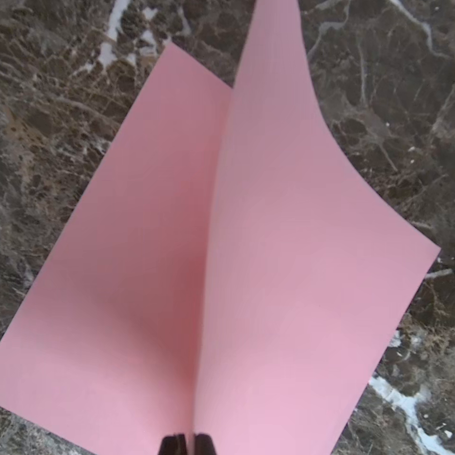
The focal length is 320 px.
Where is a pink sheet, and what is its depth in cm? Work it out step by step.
Position in the image: (155, 297)
Opposite edges: (98, 169), (395, 327)
Apparent span = sqrt((395 - 98)^2 + (327 - 169)^2) = 336 px
Actual span: about 18.9 cm
Distance = focal length * actual span / apparent span = 320 * 18.9 / 336 = 18.0 cm
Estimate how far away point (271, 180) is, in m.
0.18
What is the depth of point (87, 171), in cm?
15.8
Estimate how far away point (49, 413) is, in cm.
16.2
